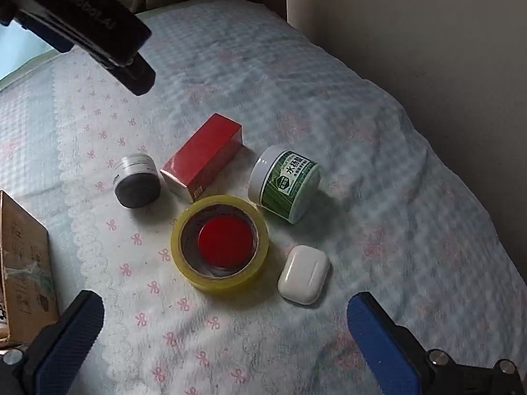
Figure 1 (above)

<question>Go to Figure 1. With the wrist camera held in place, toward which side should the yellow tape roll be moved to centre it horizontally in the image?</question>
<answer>right</answer>
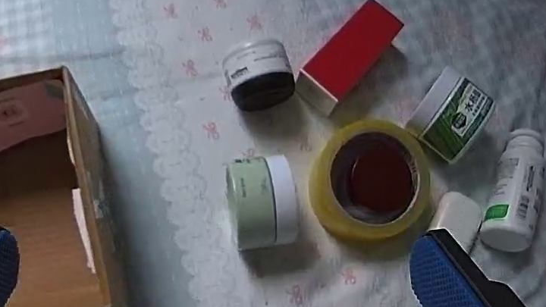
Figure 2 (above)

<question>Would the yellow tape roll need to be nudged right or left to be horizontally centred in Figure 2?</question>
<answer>left</answer>
